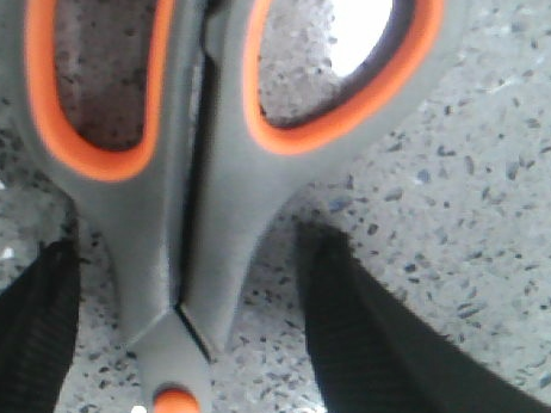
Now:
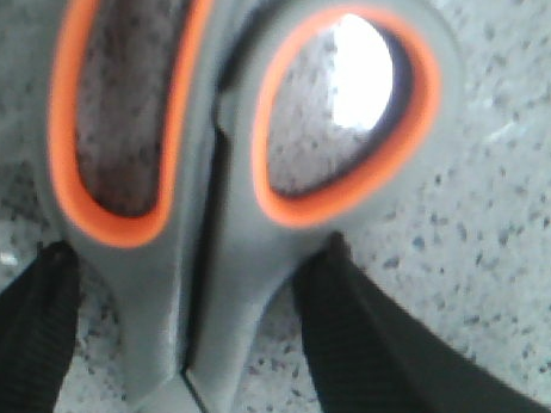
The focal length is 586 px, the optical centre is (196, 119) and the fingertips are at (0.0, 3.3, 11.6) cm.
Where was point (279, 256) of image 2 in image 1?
[274, 185]
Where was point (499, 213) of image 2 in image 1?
[509, 146]
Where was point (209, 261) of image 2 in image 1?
[200, 192]
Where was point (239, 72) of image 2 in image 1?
out of view
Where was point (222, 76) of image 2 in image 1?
out of view
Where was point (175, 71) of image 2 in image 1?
out of view
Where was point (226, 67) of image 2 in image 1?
out of view
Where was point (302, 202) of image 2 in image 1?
[299, 129]
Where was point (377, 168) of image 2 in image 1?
[384, 93]
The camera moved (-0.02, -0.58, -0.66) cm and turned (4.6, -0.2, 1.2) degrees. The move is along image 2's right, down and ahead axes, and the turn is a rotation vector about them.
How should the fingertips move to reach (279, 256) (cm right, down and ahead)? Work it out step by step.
Same point in image 1: (274, 185)
Lens distortion: small
Without the rotation = (274, 185) rotated by (-4.6, 0.2, -1.2) degrees = (279, 232)
Disparity in y = 232 - 256 = -24 px
Pixels from centre = 232 - 119 = 113 px
Depth = (focal length * move down - pixels from centre * move ahead) / disparity = (586 * (-0.58) - 113 * (-0.66)) / (-24) = (-339.88 - (-74.58)) / (-24) = -265.3 / (-24) = 11.1 cm
Right of the camera = (x - centre x) * depth / focal length = (279 - 196) * 11.1 / 586 = 1.6 cm
Down from the camera = (y - centre y) * depth / focal length = (256 - 119) * 11.1 / 586 = 2.6 cm
Offset = (right, down, depth) - fingertips = (1.6, 2.6, 11.1) - (0.0, 3.3, 11.6) = (1.6, -0.7, -0.5) cm
Would the fingertips close on that exact spot? yes
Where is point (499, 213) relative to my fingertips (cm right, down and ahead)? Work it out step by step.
Same point in image 1: (509, 146)
Lens distortion: small
Without the rotation = (509, 146) rotated by (-4.6, 0.2, -1.2) degrees = (515, 187)
Disparity in y = 187 - 213 = -26 px
Pixels from centre = 187 - 119 = 68 px
Depth = (focal length * move down - pixels from centre * move ahead) / disparity = (586 * (-0.58) - 68 * (-0.66)) / (-26) = (-339.88 - (-44.88)) / (-26) = -295 / (-26) = 11.3 cm
Right of the camera = (x - centre x) * depth / focal length = (499 - 196) * 11.3 / 586 = 5.8 cm
Down from the camera = (y - centre y) * depth / focal length = (213 - 119) * 11.3 / 586 = 1.8 cm
Offset = (right, down, depth) - fingertips = (5.8, 1.8, 11.3) - (0.0, 3.3, 11.6) = (5.8, -1.5, -0.3) cm
Would the fingertips close on that exact spot? no
